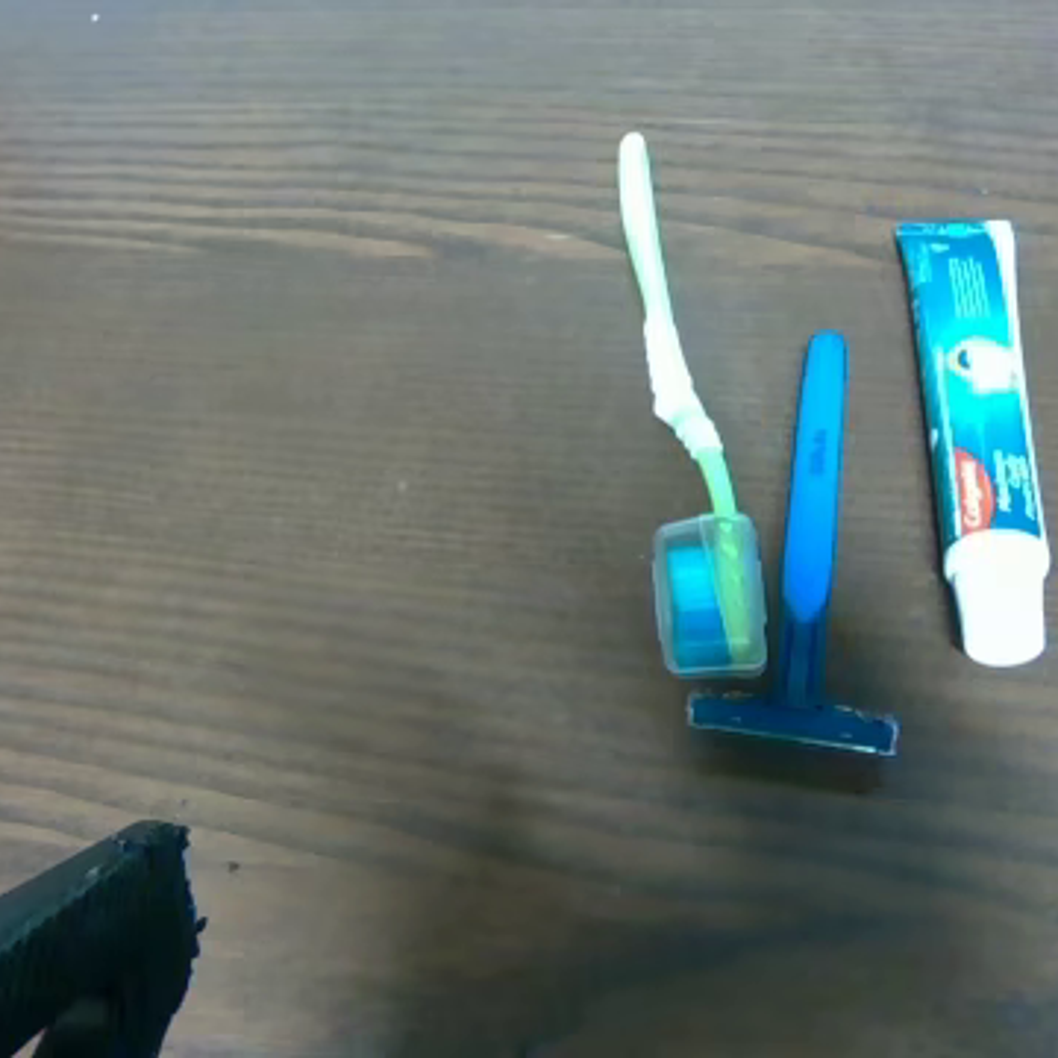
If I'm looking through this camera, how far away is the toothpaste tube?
256 millimeters.

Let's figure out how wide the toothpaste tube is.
21 millimeters.

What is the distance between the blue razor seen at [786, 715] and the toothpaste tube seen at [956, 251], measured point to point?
141 millimeters.

